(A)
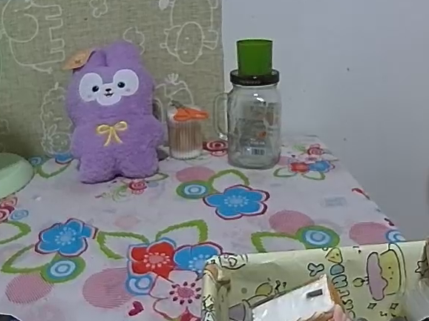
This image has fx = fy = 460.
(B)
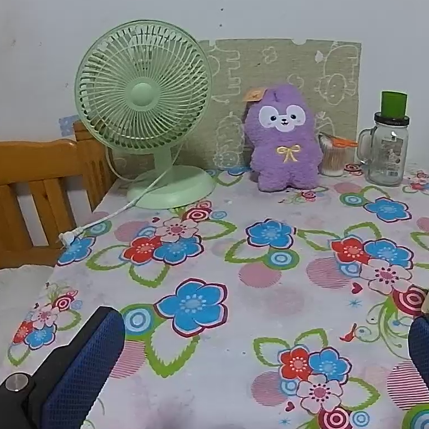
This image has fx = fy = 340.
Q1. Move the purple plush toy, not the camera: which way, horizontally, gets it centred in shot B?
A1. Left.

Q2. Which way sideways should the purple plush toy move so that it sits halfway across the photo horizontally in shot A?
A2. Right.

